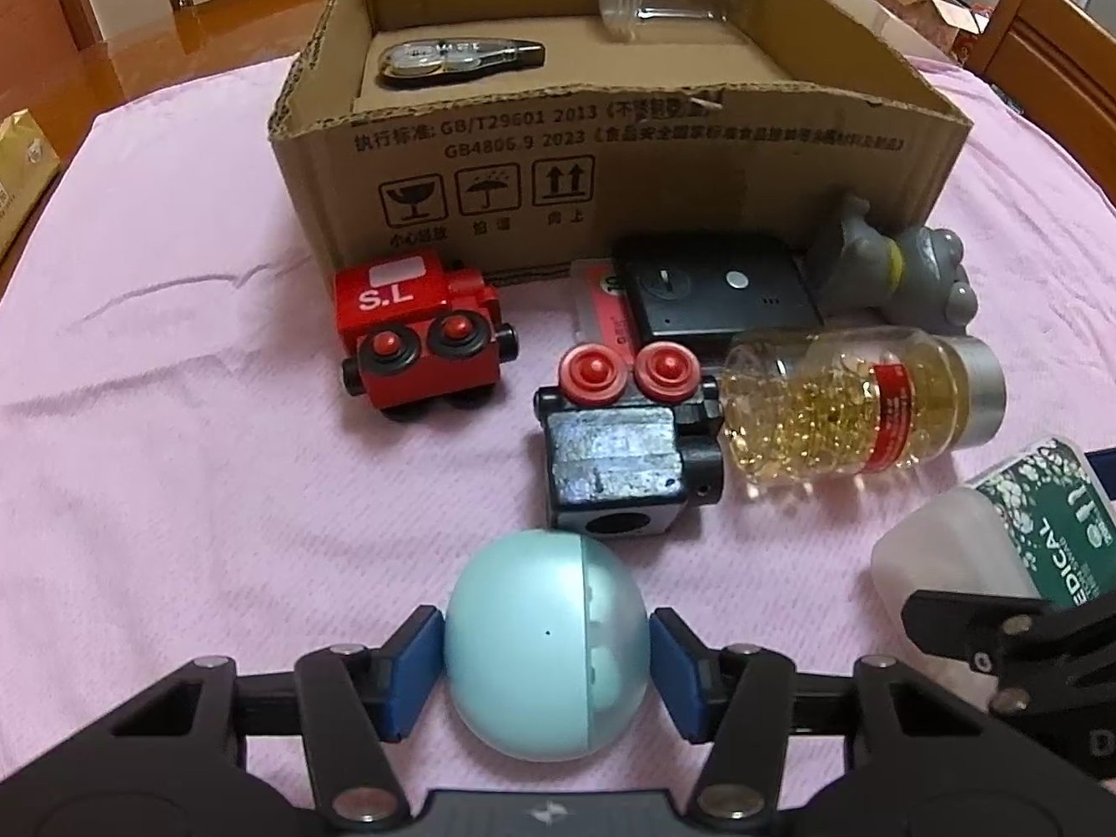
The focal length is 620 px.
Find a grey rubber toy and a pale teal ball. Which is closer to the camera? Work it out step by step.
Grey rubber toy: at (898, 270), depth ≈ 19.1 cm
Pale teal ball: at (530, 647), depth ≈ 13.3 cm
Depths: 13.3 < 19.1
Closer: pale teal ball
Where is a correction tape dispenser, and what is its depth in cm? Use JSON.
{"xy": [460, 63], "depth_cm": 26.0}
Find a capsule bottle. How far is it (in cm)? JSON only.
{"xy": [856, 405], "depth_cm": 15.2}
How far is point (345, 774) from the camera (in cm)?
6.5
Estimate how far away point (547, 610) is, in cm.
13.6
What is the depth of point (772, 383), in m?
0.16
